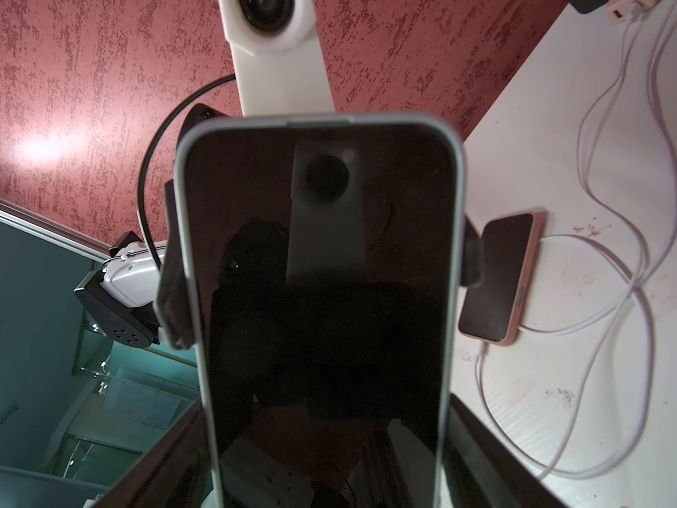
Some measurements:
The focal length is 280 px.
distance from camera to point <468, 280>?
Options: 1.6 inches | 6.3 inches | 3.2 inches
3.2 inches

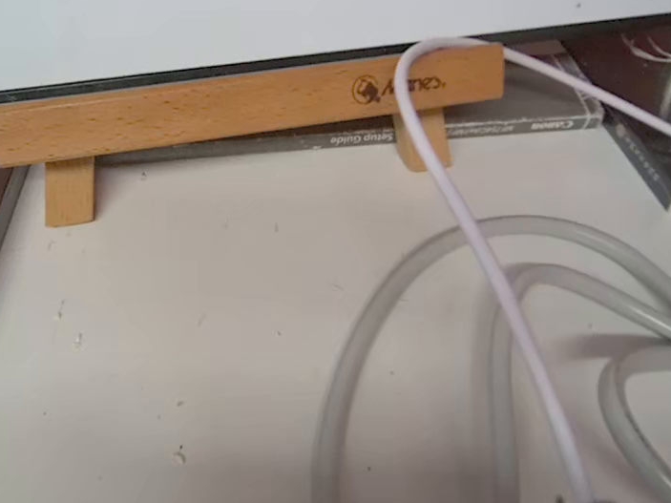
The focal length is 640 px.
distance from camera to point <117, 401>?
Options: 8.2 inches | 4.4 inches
8.2 inches

